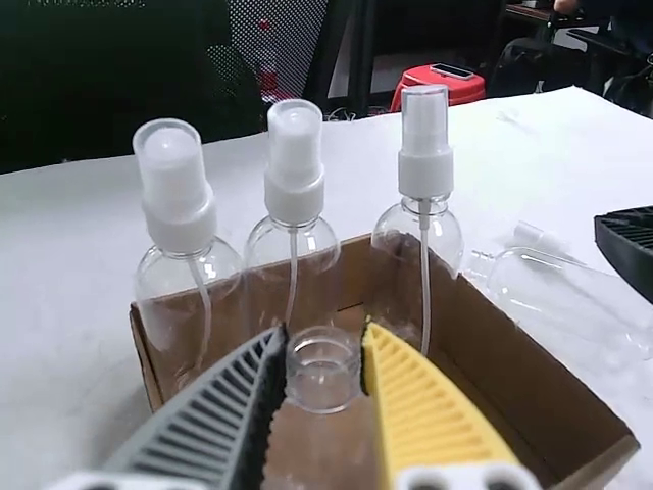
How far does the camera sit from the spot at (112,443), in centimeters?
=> ~25.5 cm
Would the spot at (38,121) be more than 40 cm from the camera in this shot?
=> yes
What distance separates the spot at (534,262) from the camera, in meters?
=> ~0.383 m
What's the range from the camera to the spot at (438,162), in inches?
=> ~7.5 in
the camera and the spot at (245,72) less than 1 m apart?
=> yes
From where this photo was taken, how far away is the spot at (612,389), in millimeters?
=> ~286 mm
